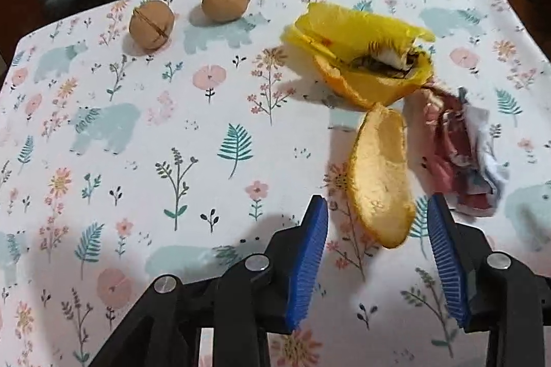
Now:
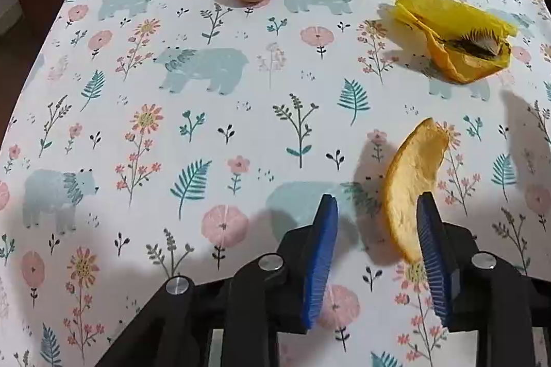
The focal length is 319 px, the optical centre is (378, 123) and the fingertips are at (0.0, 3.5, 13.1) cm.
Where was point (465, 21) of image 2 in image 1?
[362, 34]
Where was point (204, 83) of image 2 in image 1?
[103, 143]
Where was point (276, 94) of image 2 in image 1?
[160, 150]
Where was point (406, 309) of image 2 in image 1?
out of view
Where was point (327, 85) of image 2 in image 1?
[210, 133]
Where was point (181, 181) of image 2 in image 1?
[82, 244]
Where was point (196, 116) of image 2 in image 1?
[94, 178]
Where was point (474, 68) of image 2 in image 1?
[390, 87]
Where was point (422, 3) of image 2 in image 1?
[319, 20]
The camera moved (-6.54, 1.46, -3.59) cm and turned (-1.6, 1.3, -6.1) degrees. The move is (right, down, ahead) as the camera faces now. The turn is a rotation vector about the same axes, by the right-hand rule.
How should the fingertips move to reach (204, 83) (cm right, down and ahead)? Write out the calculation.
In image 1: (103, 143)
Lens distortion: too large to triangulate
Depth by eye ≈ 17.0 cm
Right of the camera ≈ -10.4 cm
Down from the camera ≈ -2.4 cm
Offset = (right, down, depth) − fingertips = (-10.4, -2.4, 17.0) − (0.0, 3.5, 13.1) = (-10.4, -5.9, 3.9) cm
Between the fingers? no
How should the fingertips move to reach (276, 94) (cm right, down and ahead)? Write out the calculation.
In image 1: (160, 150)
Lens distortion: too large to triangulate
Depth by eye ≈ 18.0 cm
Right of the camera ≈ -6.0 cm
Down from the camera ≈ -1.7 cm
Offset = (right, down, depth) − fingertips = (-6.0, -1.7, 18.0) − (0.0, 3.5, 13.1) = (-6.0, -5.2, 4.9) cm
Between the fingers? no
